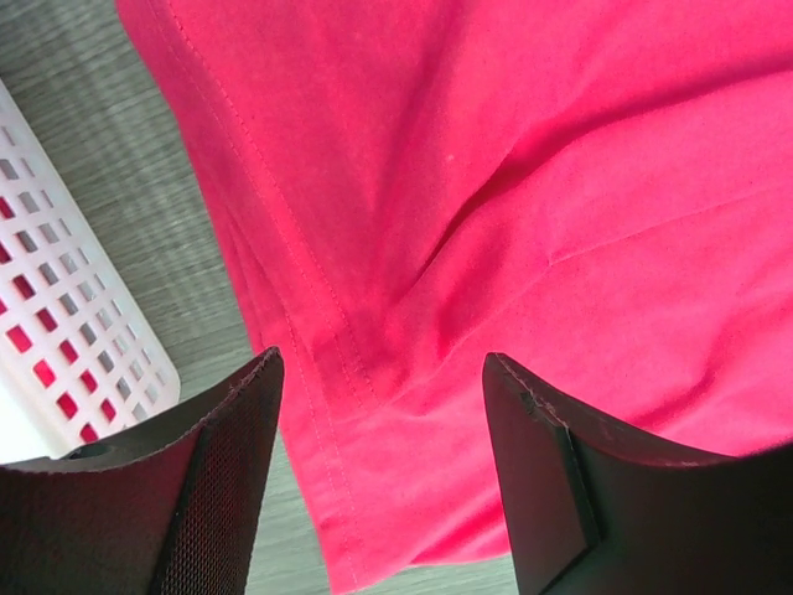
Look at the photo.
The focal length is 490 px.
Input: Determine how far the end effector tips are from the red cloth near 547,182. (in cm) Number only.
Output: 8.1
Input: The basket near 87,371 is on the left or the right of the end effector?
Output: left
